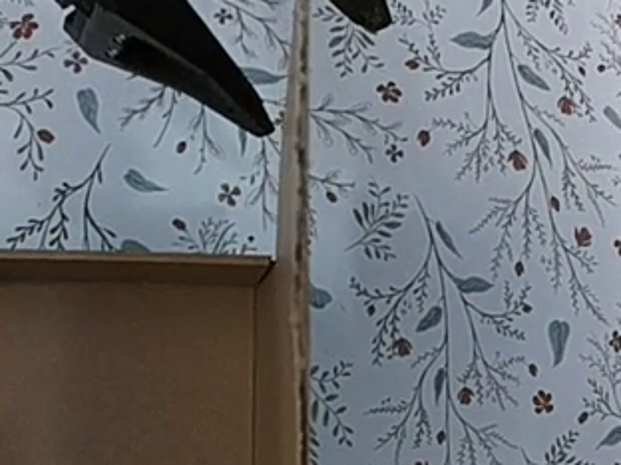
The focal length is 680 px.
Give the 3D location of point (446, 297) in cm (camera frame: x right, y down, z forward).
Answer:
(8.8, 4.1, 43.2)

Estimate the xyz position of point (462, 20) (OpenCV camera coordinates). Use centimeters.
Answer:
(11.6, -16.3, 49.6)

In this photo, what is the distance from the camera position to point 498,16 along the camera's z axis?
0.51m

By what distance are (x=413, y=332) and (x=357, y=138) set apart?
132 millimetres

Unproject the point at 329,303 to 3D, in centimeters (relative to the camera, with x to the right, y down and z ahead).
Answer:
(1.1, 4.3, 41.1)

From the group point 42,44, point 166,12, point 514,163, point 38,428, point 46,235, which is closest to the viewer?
point 166,12

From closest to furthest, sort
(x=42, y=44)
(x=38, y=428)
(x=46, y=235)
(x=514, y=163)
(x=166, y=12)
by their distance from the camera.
1. (x=166, y=12)
2. (x=38, y=428)
3. (x=46, y=235)
4. (x=42, y=44)
5. (x=514, y=163)

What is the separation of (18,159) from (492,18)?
36.2cm

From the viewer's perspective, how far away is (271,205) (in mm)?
418

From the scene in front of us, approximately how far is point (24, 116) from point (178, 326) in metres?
0.16

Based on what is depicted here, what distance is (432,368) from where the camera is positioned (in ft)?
1.37

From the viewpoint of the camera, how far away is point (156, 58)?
24.0 cm

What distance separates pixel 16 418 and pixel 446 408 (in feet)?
0.85

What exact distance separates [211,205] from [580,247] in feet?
0.87

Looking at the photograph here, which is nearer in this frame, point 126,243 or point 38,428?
point 38,428

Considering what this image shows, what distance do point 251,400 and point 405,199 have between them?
0.543 feet

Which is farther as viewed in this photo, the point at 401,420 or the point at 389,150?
the point at 389,150

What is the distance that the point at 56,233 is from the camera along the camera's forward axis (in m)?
0.38

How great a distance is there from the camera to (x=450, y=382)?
417 millimetres

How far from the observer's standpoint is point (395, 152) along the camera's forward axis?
450 mm

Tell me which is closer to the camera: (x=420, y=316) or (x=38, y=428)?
(x=38, y=428)

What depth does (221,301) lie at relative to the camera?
381mm

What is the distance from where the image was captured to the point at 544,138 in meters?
0.49
